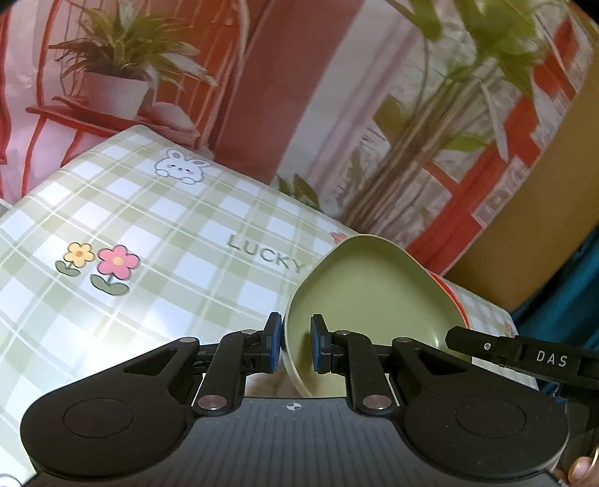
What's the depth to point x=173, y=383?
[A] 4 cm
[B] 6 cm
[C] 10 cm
B
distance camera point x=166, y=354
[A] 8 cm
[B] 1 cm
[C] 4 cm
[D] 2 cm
A
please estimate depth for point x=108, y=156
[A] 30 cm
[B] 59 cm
A
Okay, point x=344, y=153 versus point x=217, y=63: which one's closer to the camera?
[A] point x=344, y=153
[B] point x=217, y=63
B
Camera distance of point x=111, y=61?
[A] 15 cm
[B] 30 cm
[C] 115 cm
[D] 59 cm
B
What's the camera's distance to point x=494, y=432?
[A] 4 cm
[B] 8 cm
A
